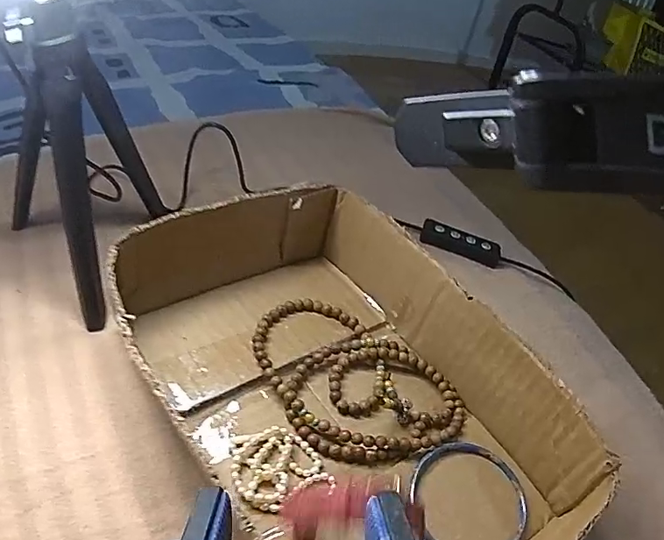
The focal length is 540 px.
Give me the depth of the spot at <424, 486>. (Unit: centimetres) Approximately 27.1 centimetres.
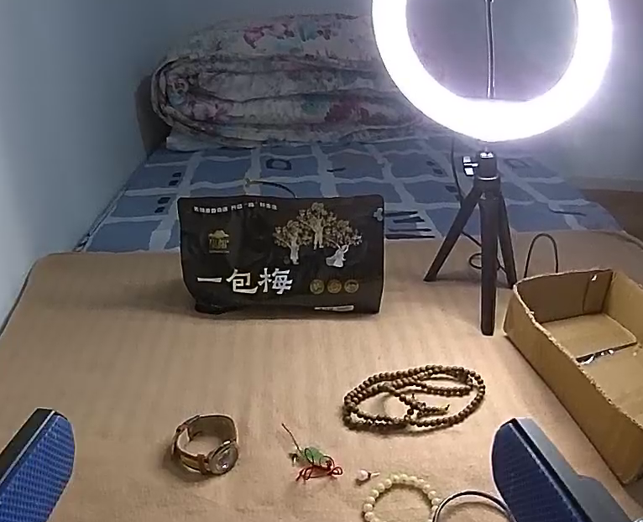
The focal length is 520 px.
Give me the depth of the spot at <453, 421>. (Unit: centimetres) Approximately 45.8 centimetres.
